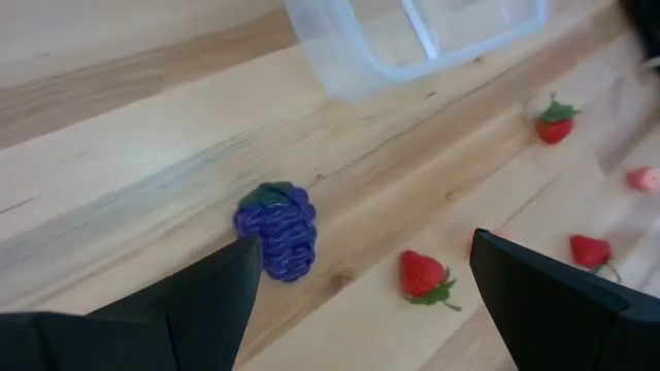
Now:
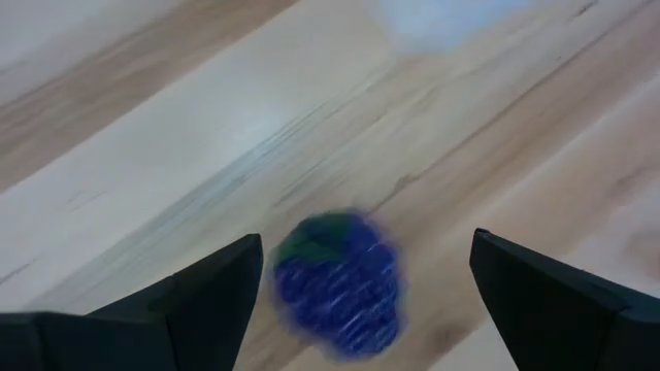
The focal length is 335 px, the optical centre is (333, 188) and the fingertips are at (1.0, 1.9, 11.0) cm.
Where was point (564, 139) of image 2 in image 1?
[416, 165]
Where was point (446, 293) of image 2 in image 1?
[341, 251]
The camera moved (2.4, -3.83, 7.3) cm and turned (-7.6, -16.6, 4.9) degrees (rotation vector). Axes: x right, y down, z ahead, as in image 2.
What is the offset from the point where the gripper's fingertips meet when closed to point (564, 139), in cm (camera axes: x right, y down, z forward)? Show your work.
In image 1: (416, 165)
Lens distortion: small
Corrected for the turn = (416, 165) rotated by (7.6, 16.6, -4.9) degrees = (529, 101)
Parallax in y = 101 - 139 = -38 px
Pixels from centre = 101 - 188 = -87 px
Depth = (focal length * move down - pixels from centre * move ahead) / parallax = (335 * (-3.83) - (-87) * 7.3) / (-38) = (-1283.05 - (-635.1)) / (-38) = -647.95 / (-38) = 17.1 cm
Right of the camera ≈ 12.0 cm
Down from the camera ≈ -2.5 cm
From the fingertips = (right, down, depth) - fingertips = (12.0, -2.5, 17.1) - (1.0, 1.9, 11.0) = (11.0, -4.4, 6.1) cm
If I closed now, would that point be between the fingertips? no
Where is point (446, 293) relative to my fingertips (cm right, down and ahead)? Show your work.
In image 1: (341, 251)
Lens distortion: small
Corrected for the turn = (341, 251) rotated by (7.6, 16.6, -4.9) degrees = (444, 202)
Parallax in y = 202 - 293 = -91 px
Pixels from centre = 202 - 188 = 14 px
Depth = (focal length * move down - pixels from centre * move ahead) / parallax = (335 * (-3.83) - 14 * 7.3) / (-91) = (-1283.05 - 102.2) / (-91) = -1385.25 / (-91) = 15.2 cm
Right of the camera = (x - centre x) * depth / focal length = (446 - 333) * 15.2 / 335 = 5.1 cm
Down from the camera = (y - centre y) * depth / focal length = (293 - 188) * 15.2 / 335 = 4.8 cm
From the fingertips = (right, down, depth) - fingertips = (5.1, 4.8, 15.2) - (1.0, 1.9, 11.0) = (4.1, 2.9, 4.2) cm
If I closed now, would that point be between the fingertips? no
